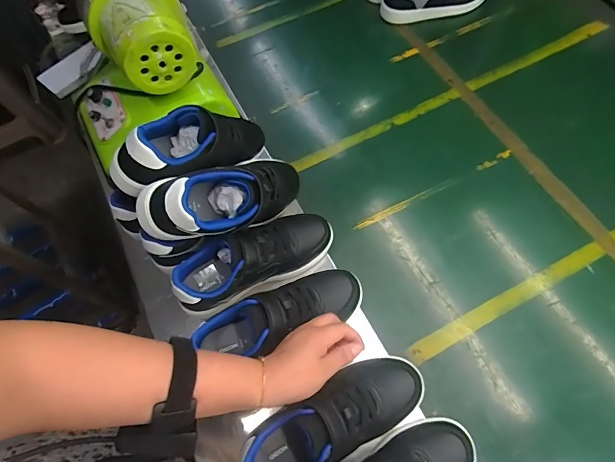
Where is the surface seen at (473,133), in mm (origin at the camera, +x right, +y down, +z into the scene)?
(285, -168, 669)

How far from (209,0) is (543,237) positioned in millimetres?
820

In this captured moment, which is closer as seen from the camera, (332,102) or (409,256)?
(409,256)

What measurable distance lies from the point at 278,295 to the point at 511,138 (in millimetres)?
487

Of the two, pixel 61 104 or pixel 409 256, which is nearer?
pixel 409 256

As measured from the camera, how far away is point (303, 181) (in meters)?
0.636

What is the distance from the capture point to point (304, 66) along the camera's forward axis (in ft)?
2.494

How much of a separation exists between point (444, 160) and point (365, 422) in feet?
1.425

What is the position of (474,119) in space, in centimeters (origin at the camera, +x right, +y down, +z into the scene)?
(29.5, -19.6, 68.5)

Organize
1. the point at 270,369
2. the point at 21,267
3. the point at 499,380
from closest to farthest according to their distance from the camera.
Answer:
the point at 270,369
the point at 499,380
the point at 21,267

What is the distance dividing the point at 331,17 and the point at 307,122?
0.913 feet

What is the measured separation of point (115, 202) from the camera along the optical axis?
52.5cm

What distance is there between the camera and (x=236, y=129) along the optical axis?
1.765 ft

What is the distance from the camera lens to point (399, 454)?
406mm

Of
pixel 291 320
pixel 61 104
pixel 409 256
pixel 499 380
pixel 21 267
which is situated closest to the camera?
pixel 291 320

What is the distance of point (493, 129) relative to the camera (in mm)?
678

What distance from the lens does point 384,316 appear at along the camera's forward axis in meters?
0.546

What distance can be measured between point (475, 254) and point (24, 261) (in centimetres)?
86.6

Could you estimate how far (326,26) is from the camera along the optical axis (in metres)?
0.804

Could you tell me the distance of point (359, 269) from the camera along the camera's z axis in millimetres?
576

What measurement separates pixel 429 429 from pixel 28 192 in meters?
1.723

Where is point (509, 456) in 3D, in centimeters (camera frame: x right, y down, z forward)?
(24.5, 27.4, 47.3)
